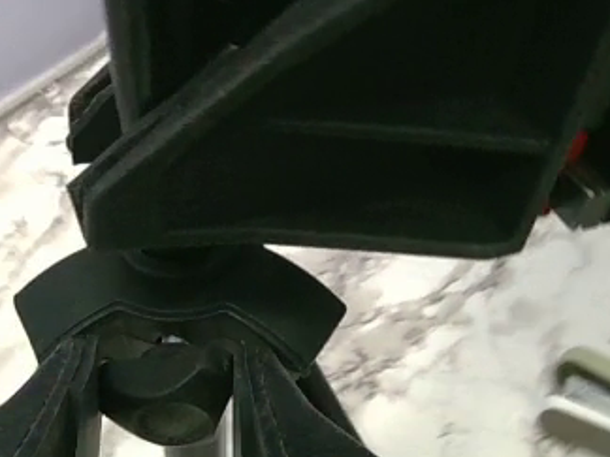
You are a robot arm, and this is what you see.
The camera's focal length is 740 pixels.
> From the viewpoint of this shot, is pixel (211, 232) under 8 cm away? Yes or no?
No
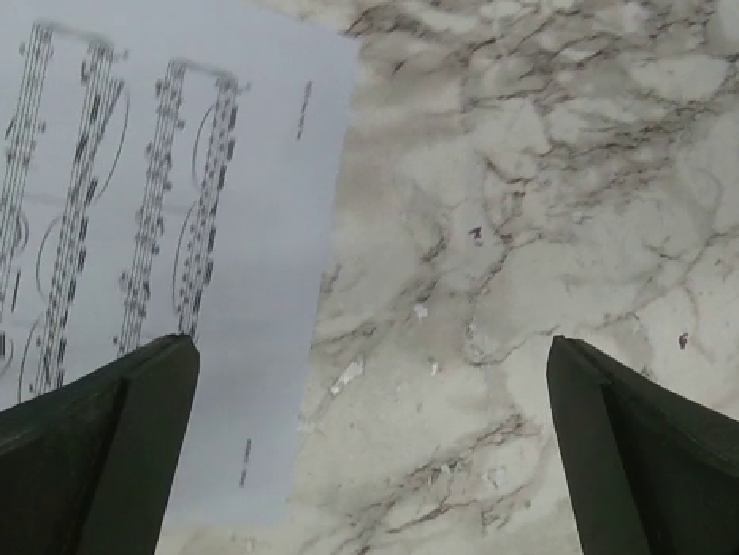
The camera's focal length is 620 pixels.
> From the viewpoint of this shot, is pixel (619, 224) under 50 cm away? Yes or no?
Yes
